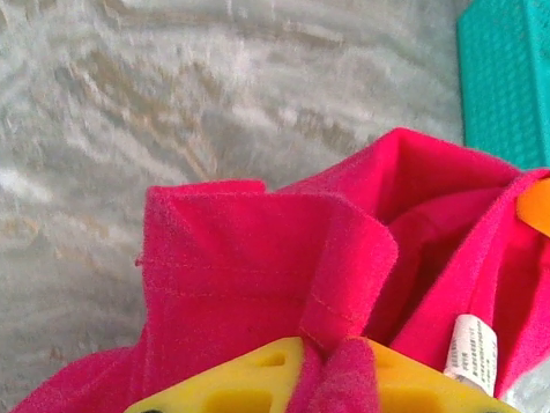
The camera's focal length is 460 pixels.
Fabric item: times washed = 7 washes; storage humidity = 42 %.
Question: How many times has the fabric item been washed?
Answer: 7 washes

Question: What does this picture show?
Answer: Yellow gripper fingers are holding a bright pinkish-red piece of fabric with a white label over a grey marbled surface, with part of a teal textured object at the upper right.

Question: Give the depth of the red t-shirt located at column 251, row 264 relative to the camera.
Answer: ~0.113 m

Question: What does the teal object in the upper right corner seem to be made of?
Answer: It seems to be made of plastic.

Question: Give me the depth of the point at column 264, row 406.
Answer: ~0.071 m

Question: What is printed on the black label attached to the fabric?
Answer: The label is white, not black, and it has small dark printing on it.

